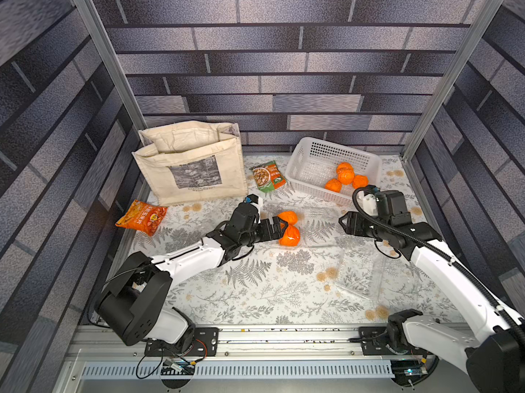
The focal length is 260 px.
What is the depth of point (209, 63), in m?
0.95
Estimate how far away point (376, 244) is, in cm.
71.3
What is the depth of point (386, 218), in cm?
62.2
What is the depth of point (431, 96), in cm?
103.9
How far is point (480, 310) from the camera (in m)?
0.43
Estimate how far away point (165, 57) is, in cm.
92.4
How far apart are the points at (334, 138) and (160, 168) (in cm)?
75.8
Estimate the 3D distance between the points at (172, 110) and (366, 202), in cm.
83.6
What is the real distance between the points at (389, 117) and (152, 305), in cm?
110.1
